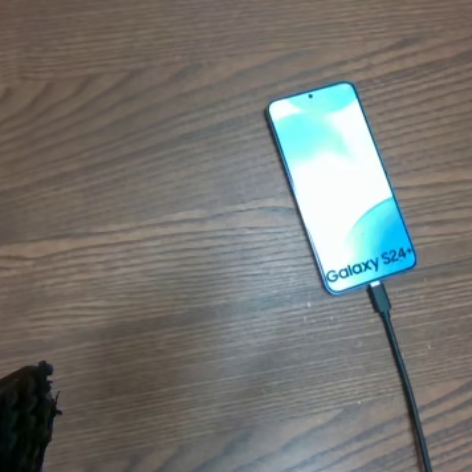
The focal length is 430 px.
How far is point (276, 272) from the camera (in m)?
0.33
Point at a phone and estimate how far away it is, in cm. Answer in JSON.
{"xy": [358, 236], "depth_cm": 32.7}
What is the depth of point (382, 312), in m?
0.32
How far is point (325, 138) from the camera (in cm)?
33.5
